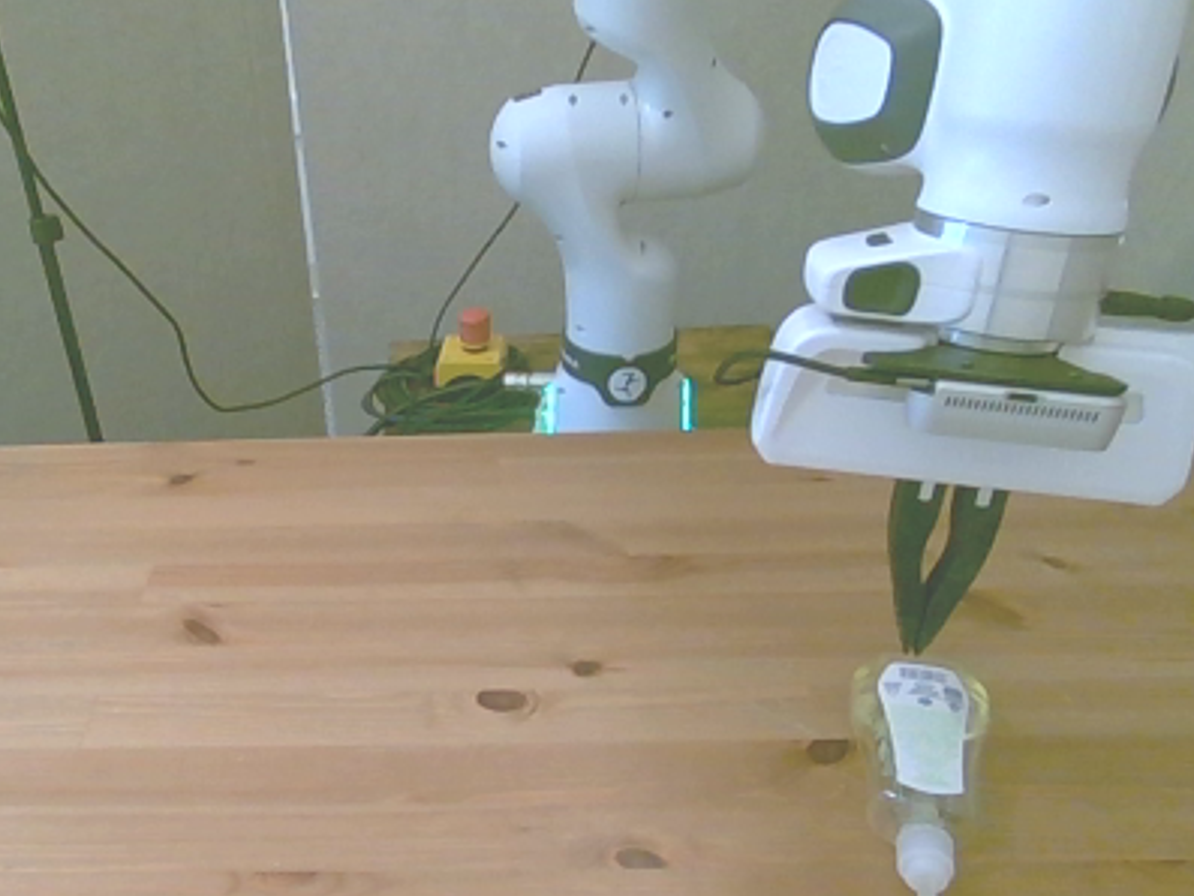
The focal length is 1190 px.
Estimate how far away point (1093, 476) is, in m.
0.55
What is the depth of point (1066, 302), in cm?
50.3
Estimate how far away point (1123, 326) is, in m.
0.54
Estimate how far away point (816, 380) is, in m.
0.56
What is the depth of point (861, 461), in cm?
57.0
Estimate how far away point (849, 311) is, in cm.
52.9
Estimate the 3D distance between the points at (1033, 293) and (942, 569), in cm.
15.1
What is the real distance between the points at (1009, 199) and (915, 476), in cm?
13.9
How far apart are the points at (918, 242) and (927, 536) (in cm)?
14.6
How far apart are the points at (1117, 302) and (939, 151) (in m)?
0.11
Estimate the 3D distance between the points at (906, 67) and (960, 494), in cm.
19.9
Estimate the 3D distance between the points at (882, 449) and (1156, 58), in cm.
19.1
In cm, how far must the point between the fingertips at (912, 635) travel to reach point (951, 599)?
3.3
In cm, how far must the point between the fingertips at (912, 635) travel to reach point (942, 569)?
4.6
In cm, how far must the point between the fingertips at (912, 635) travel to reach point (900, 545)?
5.6
